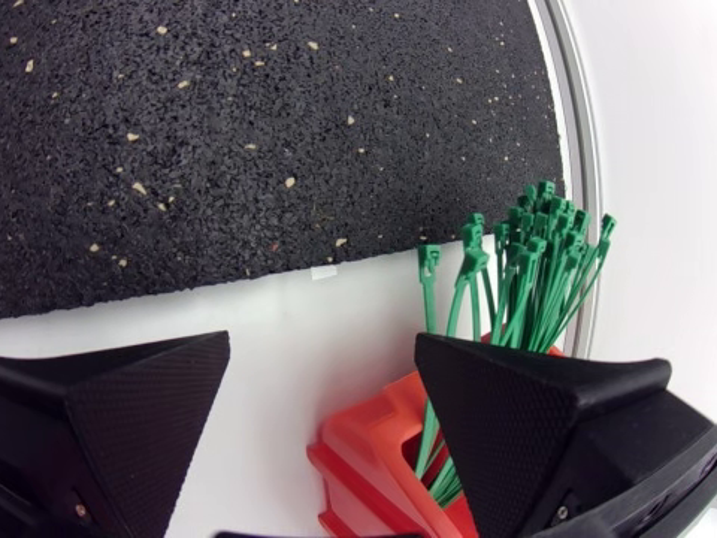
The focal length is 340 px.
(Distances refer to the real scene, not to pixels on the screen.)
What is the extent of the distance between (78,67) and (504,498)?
19.3cm

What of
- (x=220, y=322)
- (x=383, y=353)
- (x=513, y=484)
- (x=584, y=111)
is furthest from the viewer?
(x=584, y=111)

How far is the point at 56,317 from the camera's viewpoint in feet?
0.31

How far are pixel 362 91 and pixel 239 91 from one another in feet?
0.22

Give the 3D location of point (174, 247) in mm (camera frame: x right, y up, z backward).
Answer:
(-71, 8, -118)

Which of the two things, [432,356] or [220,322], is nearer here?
[432,356]

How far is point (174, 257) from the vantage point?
11.8 centimetres

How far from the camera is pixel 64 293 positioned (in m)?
0.09

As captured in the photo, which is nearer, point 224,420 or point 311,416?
point 224,420

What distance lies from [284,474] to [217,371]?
0.12m

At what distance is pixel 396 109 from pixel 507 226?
0.287 ft

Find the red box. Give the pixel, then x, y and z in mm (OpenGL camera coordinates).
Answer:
(372, 452), at (7, -74, -123)

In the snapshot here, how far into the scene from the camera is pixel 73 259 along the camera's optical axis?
0.308ft

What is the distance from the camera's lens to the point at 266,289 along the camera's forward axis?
0.16 metres

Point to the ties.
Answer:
(529, 277)

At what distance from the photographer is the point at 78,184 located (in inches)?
3.59

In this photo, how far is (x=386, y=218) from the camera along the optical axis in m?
0.18

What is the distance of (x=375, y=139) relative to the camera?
0.17 metres

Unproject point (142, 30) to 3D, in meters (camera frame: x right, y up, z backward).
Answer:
(-0.087, 0.098, -0.092)
